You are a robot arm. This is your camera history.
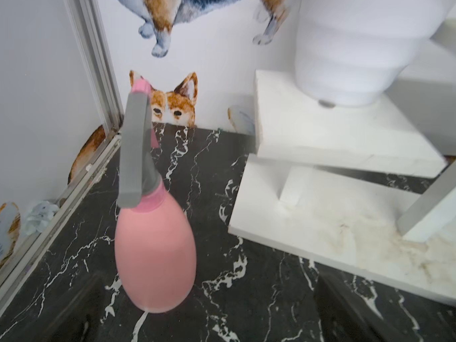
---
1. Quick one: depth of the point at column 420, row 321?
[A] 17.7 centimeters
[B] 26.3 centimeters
B
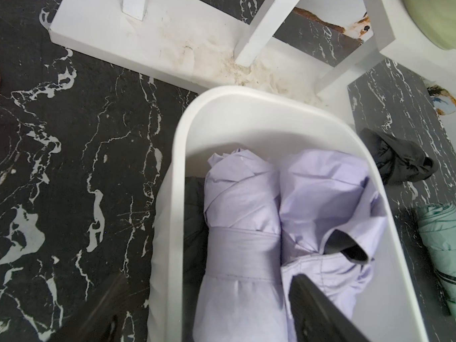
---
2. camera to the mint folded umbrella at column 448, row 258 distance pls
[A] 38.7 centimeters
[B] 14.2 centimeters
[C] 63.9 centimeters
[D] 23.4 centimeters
A
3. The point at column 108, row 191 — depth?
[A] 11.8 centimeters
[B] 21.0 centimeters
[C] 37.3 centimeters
B
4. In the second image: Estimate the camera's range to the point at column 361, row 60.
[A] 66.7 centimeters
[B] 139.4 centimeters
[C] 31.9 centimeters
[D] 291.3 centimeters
C
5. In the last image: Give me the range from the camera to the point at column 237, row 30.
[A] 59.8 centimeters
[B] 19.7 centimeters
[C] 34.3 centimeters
C
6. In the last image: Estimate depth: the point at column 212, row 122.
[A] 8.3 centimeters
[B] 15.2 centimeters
B
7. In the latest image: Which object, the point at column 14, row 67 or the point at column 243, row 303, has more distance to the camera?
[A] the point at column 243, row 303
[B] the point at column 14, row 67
B
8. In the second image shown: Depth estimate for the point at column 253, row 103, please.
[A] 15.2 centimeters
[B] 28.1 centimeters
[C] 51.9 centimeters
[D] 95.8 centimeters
A
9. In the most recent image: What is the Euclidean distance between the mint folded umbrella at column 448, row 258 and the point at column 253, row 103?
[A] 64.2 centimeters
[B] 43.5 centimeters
B
